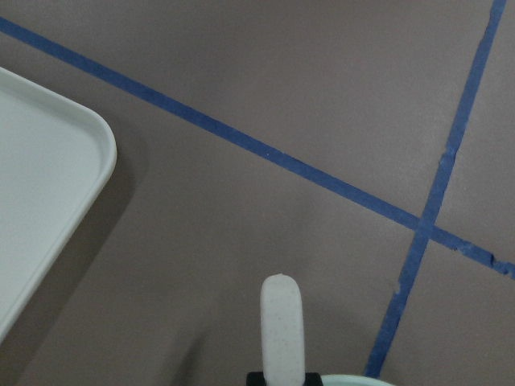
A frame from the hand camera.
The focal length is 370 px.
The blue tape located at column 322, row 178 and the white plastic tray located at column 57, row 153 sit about 169 mm from each other.
